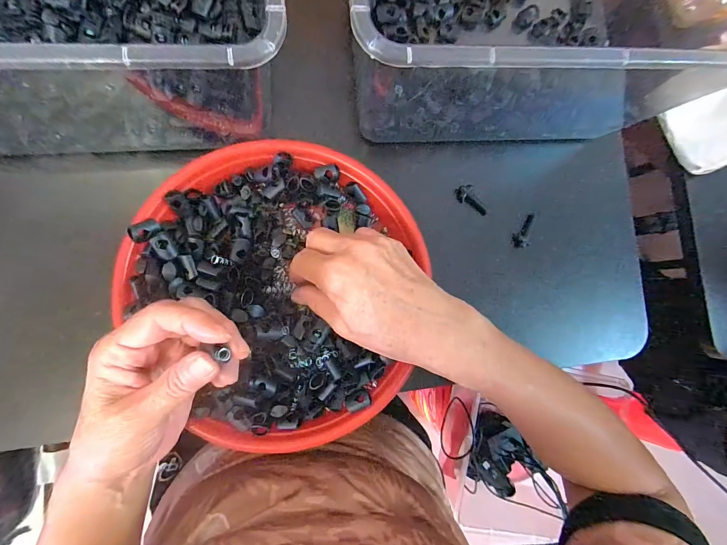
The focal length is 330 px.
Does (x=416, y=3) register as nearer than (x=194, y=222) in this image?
No

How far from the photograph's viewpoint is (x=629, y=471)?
0.24 metres

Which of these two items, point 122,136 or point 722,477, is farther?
point 722,477

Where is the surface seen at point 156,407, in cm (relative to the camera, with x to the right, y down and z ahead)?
(-11.3, 7.3, 18.2)

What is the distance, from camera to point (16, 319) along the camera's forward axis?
40.8 cm

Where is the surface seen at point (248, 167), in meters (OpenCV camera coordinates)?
(-0.095, -0.086, 0.276)

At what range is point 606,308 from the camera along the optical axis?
33.6 cm

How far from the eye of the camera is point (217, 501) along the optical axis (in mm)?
293

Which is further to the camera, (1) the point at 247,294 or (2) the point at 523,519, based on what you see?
(2) the point at 523,519

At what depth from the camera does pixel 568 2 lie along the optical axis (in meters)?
0.35

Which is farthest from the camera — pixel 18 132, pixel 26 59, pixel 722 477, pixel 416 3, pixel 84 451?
pixel 722 477

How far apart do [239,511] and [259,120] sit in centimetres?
33.4

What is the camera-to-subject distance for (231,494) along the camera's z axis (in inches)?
11.52

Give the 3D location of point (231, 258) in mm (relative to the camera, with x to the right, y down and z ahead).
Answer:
(-104, -11, 265)

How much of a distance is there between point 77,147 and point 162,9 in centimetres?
12.5

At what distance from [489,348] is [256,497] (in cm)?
23.8

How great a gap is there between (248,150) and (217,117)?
0.04m

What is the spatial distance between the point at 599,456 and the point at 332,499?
0.685 feet

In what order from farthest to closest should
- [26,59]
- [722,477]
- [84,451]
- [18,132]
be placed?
[722,477] → [18,132] → [84,451] → [26,59]

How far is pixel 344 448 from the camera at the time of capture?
0.35 meters

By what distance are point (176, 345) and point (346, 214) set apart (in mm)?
167

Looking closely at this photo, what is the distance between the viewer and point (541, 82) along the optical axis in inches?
12.98

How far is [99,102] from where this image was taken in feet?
0.84
